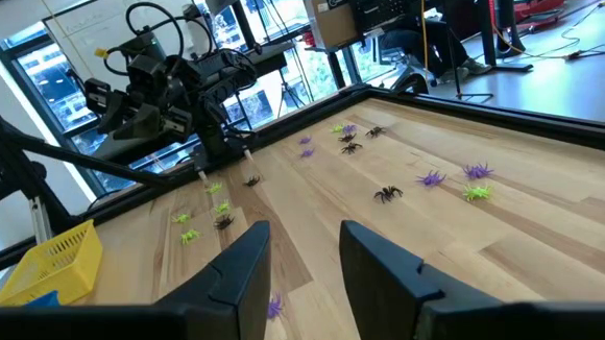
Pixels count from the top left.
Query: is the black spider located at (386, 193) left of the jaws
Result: Nope
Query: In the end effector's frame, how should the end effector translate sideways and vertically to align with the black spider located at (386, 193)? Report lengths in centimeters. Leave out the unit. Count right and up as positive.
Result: (12.5, -11.2)
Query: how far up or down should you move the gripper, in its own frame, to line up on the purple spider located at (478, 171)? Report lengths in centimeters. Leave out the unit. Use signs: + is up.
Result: -7.5
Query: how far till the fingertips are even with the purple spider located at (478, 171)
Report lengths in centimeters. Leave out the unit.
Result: 26.9
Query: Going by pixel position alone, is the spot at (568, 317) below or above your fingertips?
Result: Below
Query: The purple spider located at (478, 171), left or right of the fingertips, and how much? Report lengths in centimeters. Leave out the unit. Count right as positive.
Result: 22.1
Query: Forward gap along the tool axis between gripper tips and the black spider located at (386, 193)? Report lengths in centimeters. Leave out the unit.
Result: 29.1
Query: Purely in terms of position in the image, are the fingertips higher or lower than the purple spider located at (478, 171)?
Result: Lower
